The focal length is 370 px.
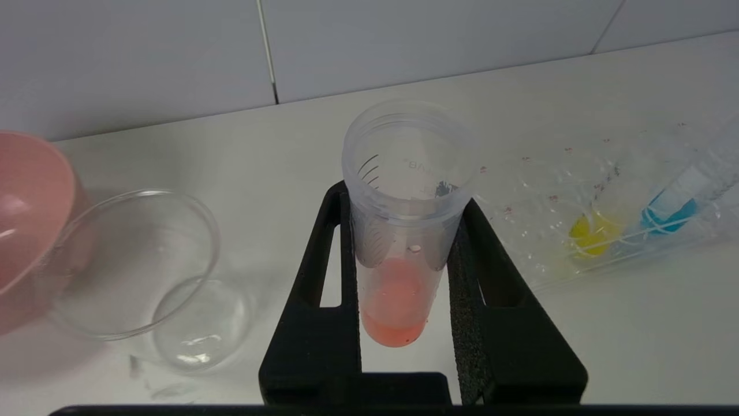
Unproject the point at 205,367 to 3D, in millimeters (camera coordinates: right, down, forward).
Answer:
(-109, 111, 253)

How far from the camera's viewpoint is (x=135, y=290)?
28.0 cm

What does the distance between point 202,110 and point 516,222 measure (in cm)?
32.0

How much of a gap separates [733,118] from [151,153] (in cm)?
62.7

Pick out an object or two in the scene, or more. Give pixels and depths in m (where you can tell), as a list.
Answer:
- clear empty glass beaker (116, 277)
- pink bowl (28, 231): 0.284 m

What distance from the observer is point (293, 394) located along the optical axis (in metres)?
0.065

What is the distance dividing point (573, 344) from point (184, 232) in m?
0.317

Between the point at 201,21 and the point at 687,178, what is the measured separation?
385mm

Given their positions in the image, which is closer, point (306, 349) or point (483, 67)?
point (306, 349)

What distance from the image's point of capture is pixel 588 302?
0.292 m

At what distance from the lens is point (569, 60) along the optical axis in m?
0.463

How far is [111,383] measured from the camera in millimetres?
247

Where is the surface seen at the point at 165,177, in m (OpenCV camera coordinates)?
(-0.183, -0.026, 0.339)

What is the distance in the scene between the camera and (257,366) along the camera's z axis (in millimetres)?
256

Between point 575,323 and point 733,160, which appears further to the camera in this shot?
point 575,323

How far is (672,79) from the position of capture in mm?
454

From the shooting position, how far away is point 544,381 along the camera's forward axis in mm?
62

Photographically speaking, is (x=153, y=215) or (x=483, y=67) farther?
(x=483, y=67)
